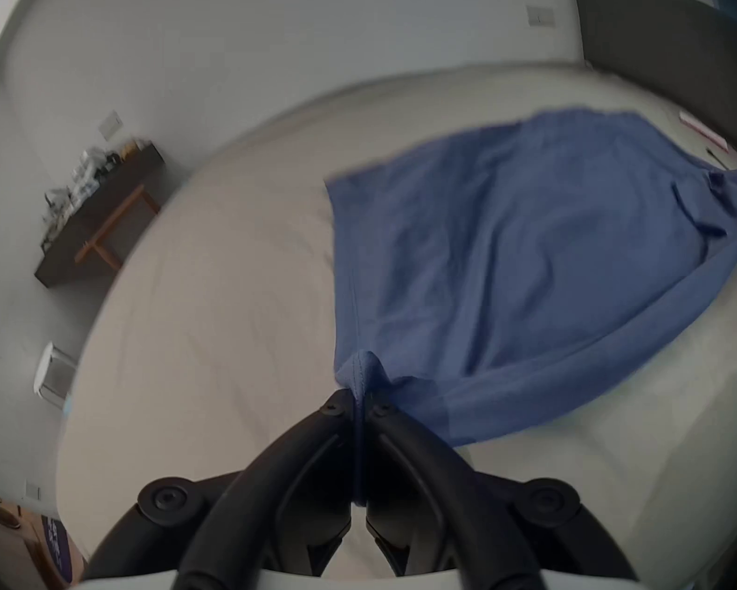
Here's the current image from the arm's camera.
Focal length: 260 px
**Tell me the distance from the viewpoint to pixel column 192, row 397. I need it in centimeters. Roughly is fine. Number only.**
23

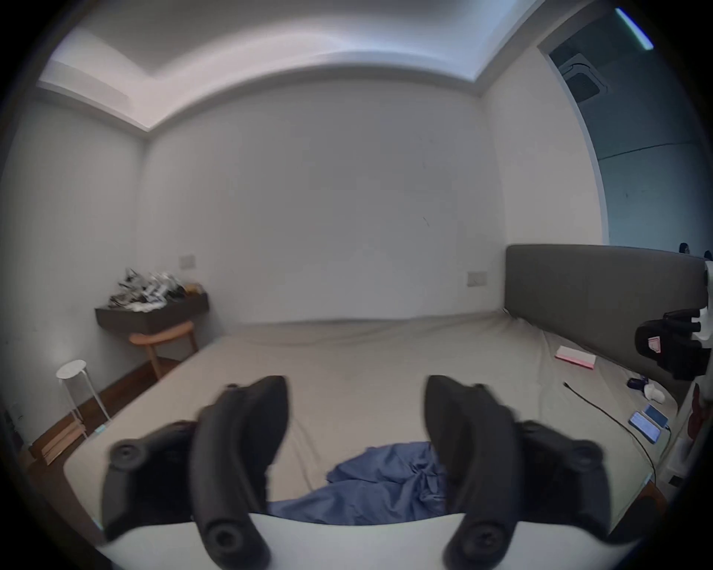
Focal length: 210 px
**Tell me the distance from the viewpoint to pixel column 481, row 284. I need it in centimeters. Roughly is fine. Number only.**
138

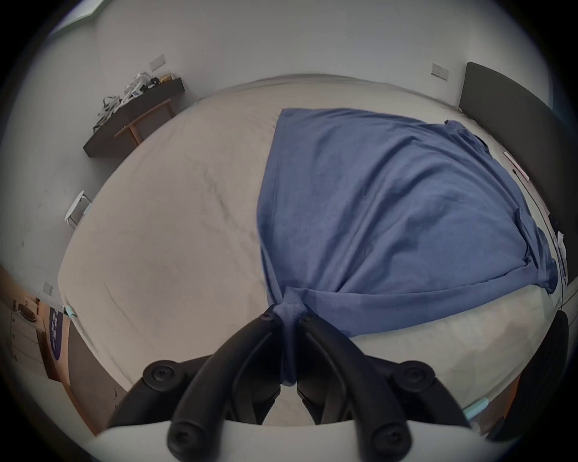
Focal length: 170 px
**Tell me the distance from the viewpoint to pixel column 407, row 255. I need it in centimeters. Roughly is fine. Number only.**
14

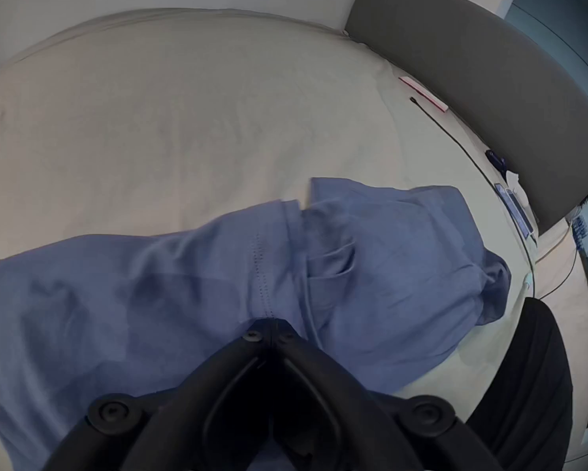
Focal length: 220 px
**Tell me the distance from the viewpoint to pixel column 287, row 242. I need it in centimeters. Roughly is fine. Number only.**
14

